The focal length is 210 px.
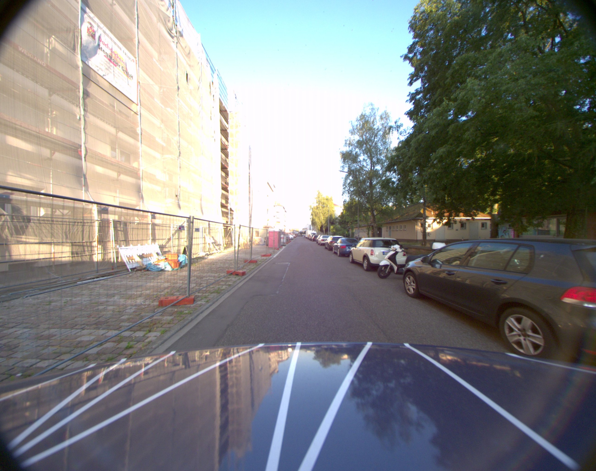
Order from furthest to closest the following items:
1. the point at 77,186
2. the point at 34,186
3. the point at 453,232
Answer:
the point at 453,232
the point at 77,186
the point at 34,186

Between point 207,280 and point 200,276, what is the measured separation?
67 cm

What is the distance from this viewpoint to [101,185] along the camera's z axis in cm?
936

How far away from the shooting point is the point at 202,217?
619 inches

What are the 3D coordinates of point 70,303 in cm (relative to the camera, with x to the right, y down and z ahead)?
(-554, 159, 508)

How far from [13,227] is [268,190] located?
150ft

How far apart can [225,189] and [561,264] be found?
76.9 ft

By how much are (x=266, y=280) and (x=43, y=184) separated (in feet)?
27.5

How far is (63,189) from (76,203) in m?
0.64

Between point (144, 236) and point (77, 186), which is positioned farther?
point (144, 236)

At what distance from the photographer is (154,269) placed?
8427 mm

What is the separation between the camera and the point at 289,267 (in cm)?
1094

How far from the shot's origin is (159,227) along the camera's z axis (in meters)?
10.5

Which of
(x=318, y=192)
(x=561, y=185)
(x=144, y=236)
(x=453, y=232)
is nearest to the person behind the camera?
(x=561, y=185)

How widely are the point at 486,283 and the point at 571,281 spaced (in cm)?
90

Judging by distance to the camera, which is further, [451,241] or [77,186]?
[451,241]

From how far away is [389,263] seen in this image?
22.7 ft

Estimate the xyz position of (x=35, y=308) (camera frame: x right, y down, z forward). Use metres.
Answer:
(-5.86, 1.58, 4.65)

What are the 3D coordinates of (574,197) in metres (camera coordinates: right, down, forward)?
(9.72, -1.42, 7.39)

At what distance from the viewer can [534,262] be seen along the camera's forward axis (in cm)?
257

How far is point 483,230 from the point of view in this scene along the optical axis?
26424mm

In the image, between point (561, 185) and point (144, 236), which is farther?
point (144, 236)

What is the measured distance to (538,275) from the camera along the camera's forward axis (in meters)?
2.54
